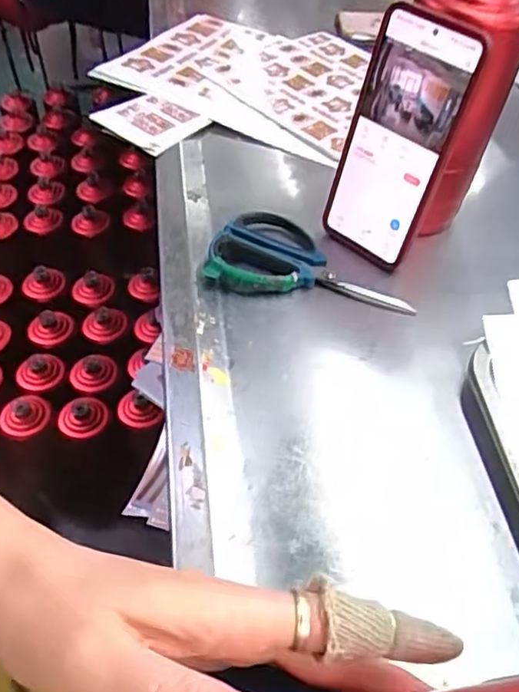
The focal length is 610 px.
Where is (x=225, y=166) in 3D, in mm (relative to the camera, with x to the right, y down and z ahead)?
(-37, -185, 678)

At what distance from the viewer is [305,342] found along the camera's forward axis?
45.6cm

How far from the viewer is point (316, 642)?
20.2cm

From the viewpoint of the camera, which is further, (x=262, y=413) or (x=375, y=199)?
(x=375, y=199)

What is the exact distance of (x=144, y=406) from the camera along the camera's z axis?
910 mm

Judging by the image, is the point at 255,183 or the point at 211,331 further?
the point at 255,183

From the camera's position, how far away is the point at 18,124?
147.6 cm

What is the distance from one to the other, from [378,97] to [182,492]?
0.321 metres

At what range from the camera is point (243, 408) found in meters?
0.415

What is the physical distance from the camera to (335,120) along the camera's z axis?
2.211ft

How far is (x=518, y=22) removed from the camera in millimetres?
449

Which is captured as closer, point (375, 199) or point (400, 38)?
point (400, 38)

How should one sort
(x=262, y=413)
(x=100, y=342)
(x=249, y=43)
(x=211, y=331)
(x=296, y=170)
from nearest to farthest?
(x=262, y=413), (x=211, y=331), (x=296, y=170), (x=249, y=43), (x=100, y=342)

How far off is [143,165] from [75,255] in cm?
28.9

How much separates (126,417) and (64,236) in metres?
0.484

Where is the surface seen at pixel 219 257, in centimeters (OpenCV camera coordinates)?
(-3.2, -6.8, 49.7)

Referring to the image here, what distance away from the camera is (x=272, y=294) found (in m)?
0.487

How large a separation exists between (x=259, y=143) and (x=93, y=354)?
0.485 metres

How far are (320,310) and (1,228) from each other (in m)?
0.944

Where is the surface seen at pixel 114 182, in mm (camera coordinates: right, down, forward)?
(-309, -341, 1360)

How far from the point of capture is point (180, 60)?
731 millimetres

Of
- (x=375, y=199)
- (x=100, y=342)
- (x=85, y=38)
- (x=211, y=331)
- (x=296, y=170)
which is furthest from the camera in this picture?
(x=85, y=38)

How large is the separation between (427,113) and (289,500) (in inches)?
11.35
